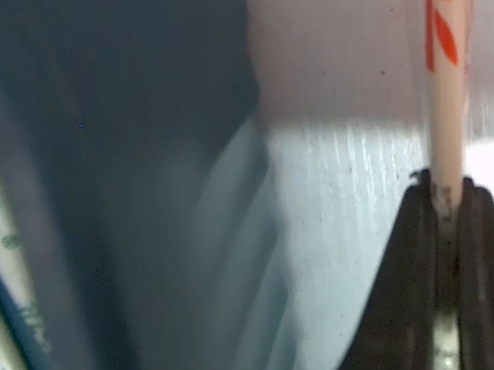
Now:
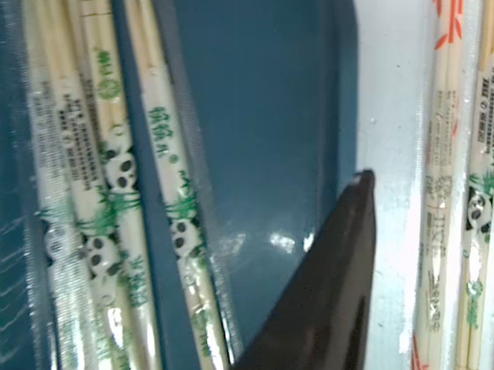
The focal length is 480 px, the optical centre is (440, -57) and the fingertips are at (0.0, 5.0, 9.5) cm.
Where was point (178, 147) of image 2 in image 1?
[10, 227]
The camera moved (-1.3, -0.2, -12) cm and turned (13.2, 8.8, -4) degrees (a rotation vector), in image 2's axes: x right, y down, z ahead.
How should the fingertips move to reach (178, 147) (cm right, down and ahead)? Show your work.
Match in image 1: (10, 227)
Lens distortion: small
Without the rotation = (10, 227) rotated by (-13.2, -8.8, 4) degrees = (-300, 439)
Shift in x = -300 − 178 = -478 px
Pixels from centre = -300 − 440 = -740 px
Depth = (focal length × move right − pixels from centre × move ahead) ÷ shift = (480 × (-1.3) − (-740) × (-12)) ÷ (-478) = (-624 − 8880) ÷ (-478) = -9504 ÷ (-478) = 19.9 cm
Right of the camera ≈ -10.9 cm
Down from the camera ≈ 7.9 cm
From the fingertips = (right, down, depth) − fingertips = (-10.9, 7.9, 19.9) − (0.0, 5.0, 9.5) = (-10.9, 2.9, 10.4) cm
Between the fingers? no
